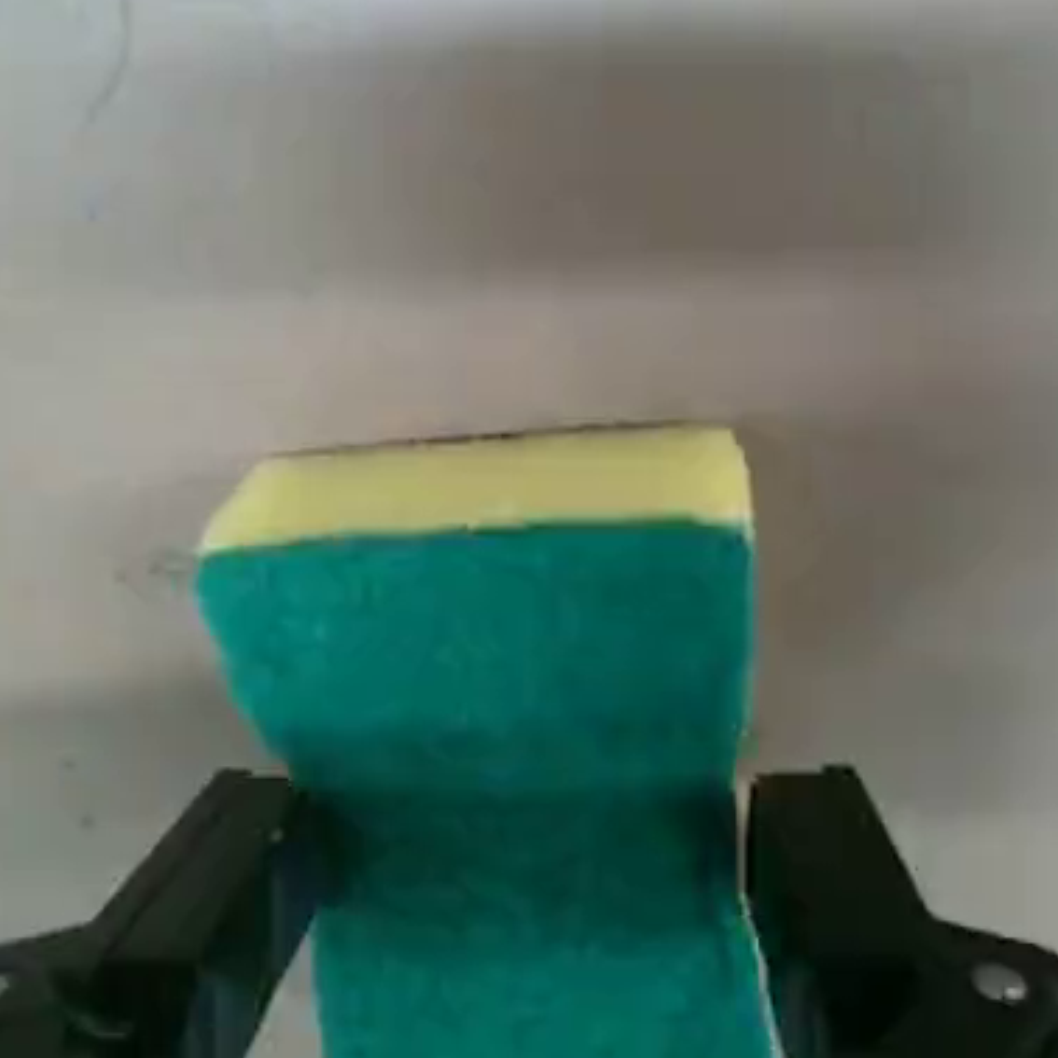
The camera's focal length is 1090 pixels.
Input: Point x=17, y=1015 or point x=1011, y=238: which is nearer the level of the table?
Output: point x=1011, y=238
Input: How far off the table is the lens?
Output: 14.1 cm
